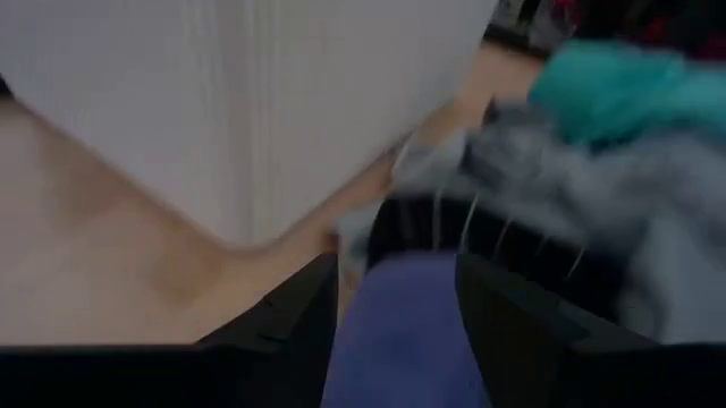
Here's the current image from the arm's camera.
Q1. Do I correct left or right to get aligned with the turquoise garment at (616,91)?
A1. Right.

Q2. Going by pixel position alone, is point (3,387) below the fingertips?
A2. Yes.

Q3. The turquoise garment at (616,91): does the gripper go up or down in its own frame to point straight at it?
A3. Up.

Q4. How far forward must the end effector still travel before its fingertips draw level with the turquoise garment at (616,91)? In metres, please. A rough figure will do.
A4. 0.17 metres.

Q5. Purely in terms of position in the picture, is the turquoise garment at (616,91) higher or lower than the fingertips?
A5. Higher.

